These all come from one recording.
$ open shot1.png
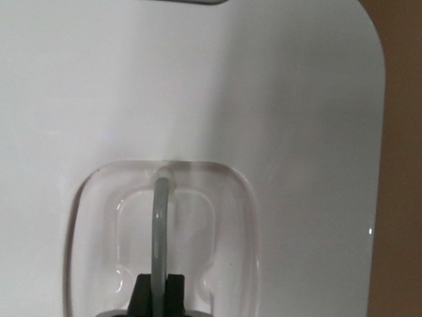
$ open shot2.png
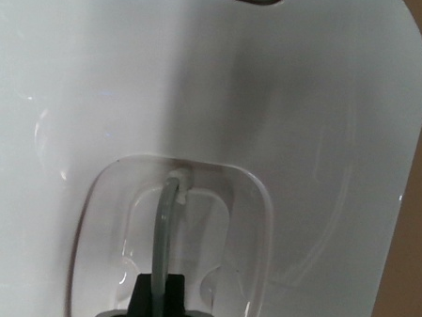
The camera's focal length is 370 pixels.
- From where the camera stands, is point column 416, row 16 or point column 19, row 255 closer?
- point column 19, row 255
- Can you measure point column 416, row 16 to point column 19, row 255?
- approximately 13.3 inches
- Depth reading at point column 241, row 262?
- approximately 9.0 inches
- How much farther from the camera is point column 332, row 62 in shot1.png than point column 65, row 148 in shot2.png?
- 2.5 inches
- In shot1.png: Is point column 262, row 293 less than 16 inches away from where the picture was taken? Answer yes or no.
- yes
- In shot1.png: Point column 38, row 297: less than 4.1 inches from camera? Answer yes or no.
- no
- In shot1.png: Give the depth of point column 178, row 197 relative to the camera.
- approximately 9.2 inches
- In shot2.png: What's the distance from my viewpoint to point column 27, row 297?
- approximately 7.7 inches
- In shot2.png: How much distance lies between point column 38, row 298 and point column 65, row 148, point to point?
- approximately 3.4 inches
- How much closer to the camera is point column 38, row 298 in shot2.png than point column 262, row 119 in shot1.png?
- 1.8 inches
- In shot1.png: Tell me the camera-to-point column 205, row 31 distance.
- approximately 8.8 inches
